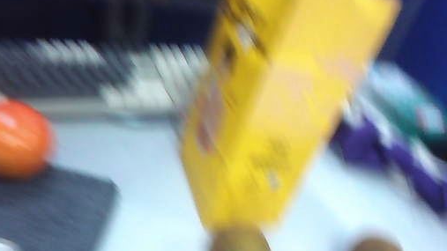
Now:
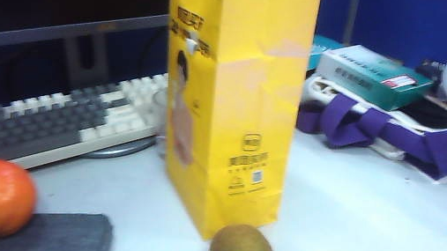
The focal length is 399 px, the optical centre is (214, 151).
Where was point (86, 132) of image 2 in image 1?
[112, 95]
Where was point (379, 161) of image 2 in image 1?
[391, 192]
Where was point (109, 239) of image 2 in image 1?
[114, 206]
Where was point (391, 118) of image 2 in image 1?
[414, 153]
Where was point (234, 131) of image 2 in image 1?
[264, 133]
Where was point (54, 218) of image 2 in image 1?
[63, 174]
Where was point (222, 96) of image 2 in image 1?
[262, 96]
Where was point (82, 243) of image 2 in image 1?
[87, 206]
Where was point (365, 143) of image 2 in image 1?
[382, 171]
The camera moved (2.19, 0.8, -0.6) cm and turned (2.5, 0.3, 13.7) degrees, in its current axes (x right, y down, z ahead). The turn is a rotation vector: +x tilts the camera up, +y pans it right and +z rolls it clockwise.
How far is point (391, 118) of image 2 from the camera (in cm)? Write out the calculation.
Match in image 1: (414, 153)
Lens distortion: small
Corrected for the turn = (414, 153) rotated by (-2.5, -0.3, -13.7) degrees = (408, 123)
Parallax in x = 408 − 391 = 17 px
Pixels from centre = 408 − 214 = 194 px
Depth = (focal length × move right − pixels from centre × move ahead) ÷ parallax = (399 × 2.19 − 194 × (-0.6)) ÷ 17 = (873.81 − (-116.4)) ÷ 17 = 990.21 ÷ 17 = 58.2 cm
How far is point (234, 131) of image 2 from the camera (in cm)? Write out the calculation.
Match in image 1: (264, 133)
Lens distortion: small
Corrected for the turn = (264, 133) rotated by (-2.5, -0.3, -13.7) degrees = (258, 139)
Parallax in x = 258 − 234 = 24 px
Pixels from centre = 258 − 214 = 44 px
Depth = (focal length × move right − pixels from centre × move ahead) ÷ parallax = (399 × 2.19 − 44 × (-0.6)) ÷ 24 = (873.81 − (-26.4)) ÷ 24 = 900.21 ÷ 24 = 37.5 cm
